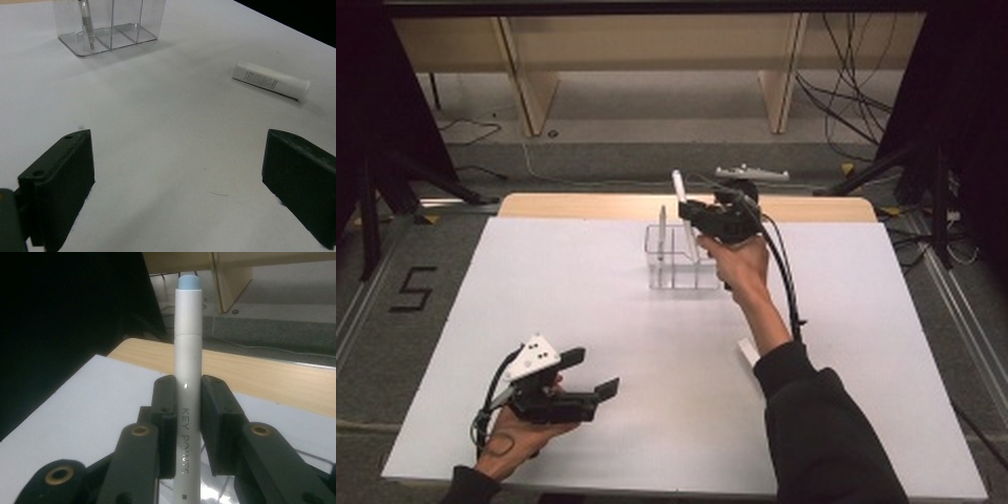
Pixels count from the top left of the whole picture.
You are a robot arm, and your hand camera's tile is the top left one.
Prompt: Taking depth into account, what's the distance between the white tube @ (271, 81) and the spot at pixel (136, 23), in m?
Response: about 0.182 meters

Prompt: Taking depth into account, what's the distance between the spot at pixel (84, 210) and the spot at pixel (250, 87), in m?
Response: about 0.239 meters

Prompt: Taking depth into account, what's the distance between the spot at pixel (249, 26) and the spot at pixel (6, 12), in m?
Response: about 0.412 meters

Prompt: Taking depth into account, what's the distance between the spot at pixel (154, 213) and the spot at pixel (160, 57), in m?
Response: about 0.210 meters

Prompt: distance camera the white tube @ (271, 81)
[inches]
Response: about 11.1 inches

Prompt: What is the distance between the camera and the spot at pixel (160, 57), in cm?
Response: about 30.0 centimeters

